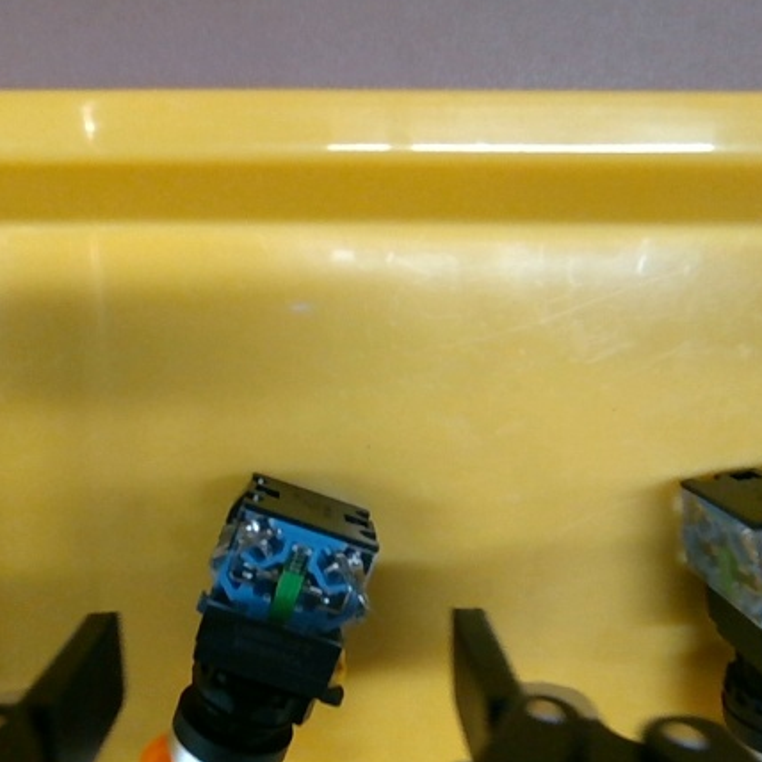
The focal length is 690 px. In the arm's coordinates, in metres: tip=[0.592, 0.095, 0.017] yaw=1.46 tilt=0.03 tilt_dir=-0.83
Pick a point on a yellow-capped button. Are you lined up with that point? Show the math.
Yellow-capped button: pixel (292, 570)
Spot straight below the gripper: (286, 636)
Offset right in the image ≈ 0.003 m
Offset up in the image ≈ 0.021 m
Image right, in the arm's axes = (cos(yaw), sin(yaw)) = (cos(1.46), sin(1.46)) = (0.111, 0.994)
Image up, in the arm's axes = (-sin(yaw), cos(yaw)) = (-0.994, 0.111)
Move = offset right · image right + offset up · image up = 0.003 · (0.111, 0.994) + 0.021 · (-0.994, 0.111) = (-0.021, 0.005) m
New position = tip + move = (0.592, 0.095) + (-0.021, 0.005) = (0.571, 0.100) m
Distance to move = √((-0.021)² + 0.005²) = 0.022 m
Lined up (within 0.02 m)? 0.022 ≥ 0.02, so no
